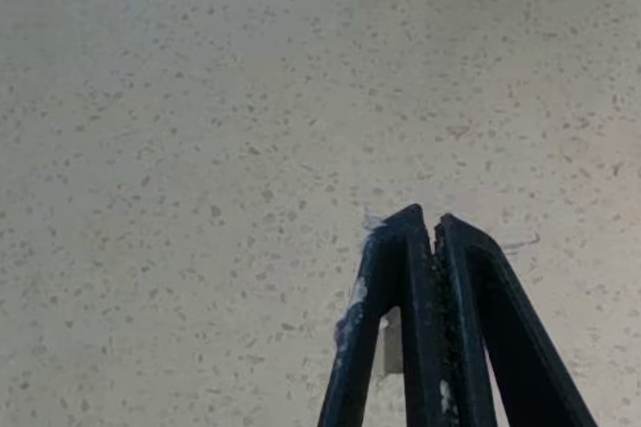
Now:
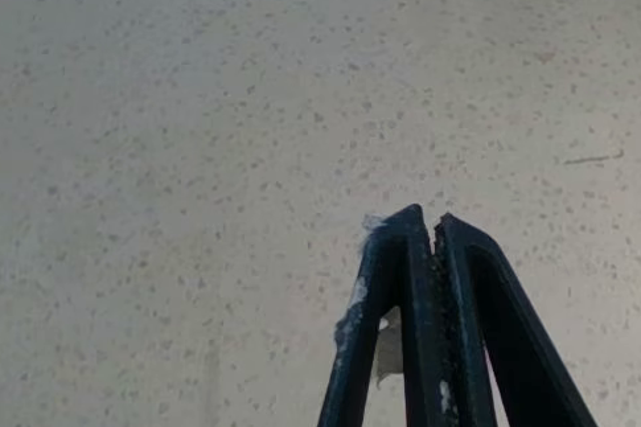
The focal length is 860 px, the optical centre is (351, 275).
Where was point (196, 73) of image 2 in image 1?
[87, 166]
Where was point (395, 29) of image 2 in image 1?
[300, 107]
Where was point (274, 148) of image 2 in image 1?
[166, 248]
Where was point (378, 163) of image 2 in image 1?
[276, 261]
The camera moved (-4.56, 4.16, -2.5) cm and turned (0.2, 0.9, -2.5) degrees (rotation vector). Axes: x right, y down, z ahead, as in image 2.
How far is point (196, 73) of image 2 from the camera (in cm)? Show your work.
In image 1: (87, 166)
Lens distortion: small
Without the rotation = (87, 166) rotated by (-0.2, -0.9, 2.5) degrees = (77, 157)
Shift in x = 77 - 196 = -119 px
Pixels from centre = 77 - 351 = -274 px
Depth = (focal length * move right - pixels from centre * move ahead) / shift = (860 * (-4.56) - (-274) * (-2.5)) / (-119) = (-3921.6 - 685) / (-119) = -4606.6 / (-119) = 38.7 cm
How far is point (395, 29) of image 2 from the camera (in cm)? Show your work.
In image 1: (300, 107)
Lens distortion: small
Without the rotation = (300, 107) rotated by (-0.2, -0.9, 2.5) degrees = (294, 108)
Shift in x = 294 - 395 = -101 px
Pixels from centre = 294 - 351 = -57 px
Depth = (focal length * move right - pixels from centre * move ahead) / shift = (860 * (-4.56) - (-57) * (-2.5)) / (-101) = (-3921.6 - 142.5) / (-101) = -4064.1 / (-101) = 40.2 cm
